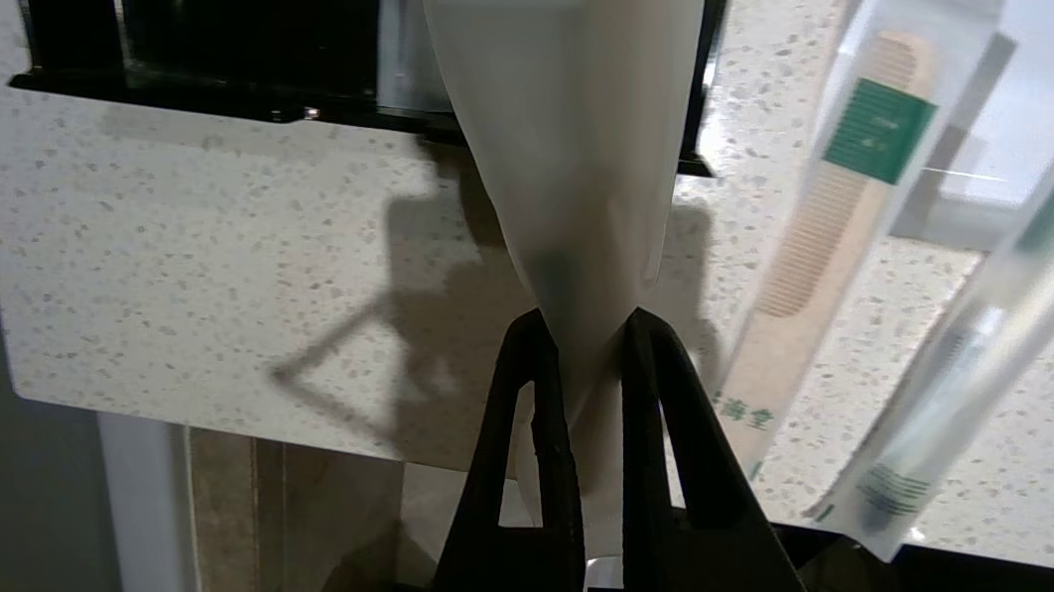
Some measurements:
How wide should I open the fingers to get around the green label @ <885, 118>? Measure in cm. I'd put it at 2.8cm.
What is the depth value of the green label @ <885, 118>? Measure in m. I'd estimate 0.221m.
